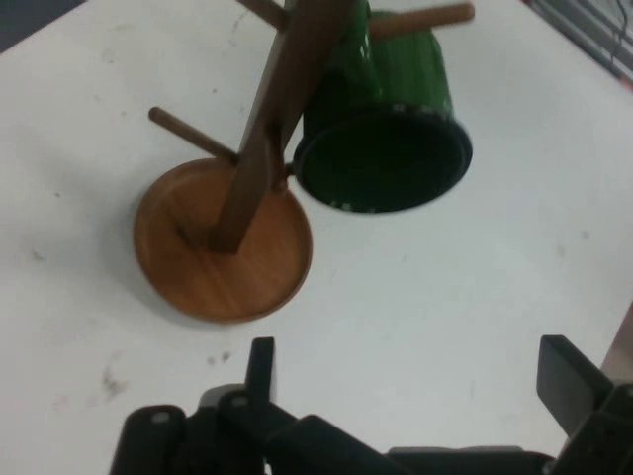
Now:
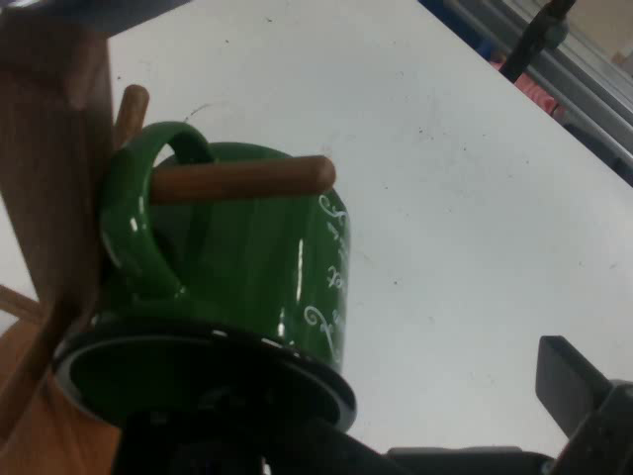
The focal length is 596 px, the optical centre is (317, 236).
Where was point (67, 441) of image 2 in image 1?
[206, 267]
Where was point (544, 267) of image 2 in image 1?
[532, 126]
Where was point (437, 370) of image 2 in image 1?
[459, 207]
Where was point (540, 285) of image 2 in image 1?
[530, 140]
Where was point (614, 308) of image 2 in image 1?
[586, 154]
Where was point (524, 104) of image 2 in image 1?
out of view
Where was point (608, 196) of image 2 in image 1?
[578, 67]
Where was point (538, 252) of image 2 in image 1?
[527, 115]
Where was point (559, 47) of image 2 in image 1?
out of view
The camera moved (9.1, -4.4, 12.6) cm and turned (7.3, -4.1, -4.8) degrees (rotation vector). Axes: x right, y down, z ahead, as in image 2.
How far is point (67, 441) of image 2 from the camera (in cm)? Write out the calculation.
Match in image 1: (206, 267)
Lens distortion: small
With the camera's turn undone = (206, 267) rotated by (-7.3, 4.1, 4.8) degrees = (243, 336)
Parallax in x = 243 - 67 = 176 px
Pixels from centre = 243 - 317 = -74 px
Depth = (focal length * move right - pixels from centre * move ahead) / parallax = (596 * 9.1 - (-74) * 12.6) / 176 = (5423.6 - (-932.4)) / 176 = 6356 / 176 = 36.1 cm
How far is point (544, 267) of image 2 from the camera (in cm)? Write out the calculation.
Match in image 1: (532, 126)
Lens distortion: small
With the camera's turn undone = (532, 126) rotated by (-7.3, 4.1, 4.8) degrees = (584, 221)
Parallax in y = 221 - 267 = -46 px
Pixels from centre = 221 - 236 = -15 px
Depth = (focal length * move down - pixels from centre * move ahead) / parallax = (596 * (-4.4) - (-15) * 12.6) / (-46) = (-2622.4 - (-189)) / (-46) = -2433.4 / (-46) = 52.9 cm
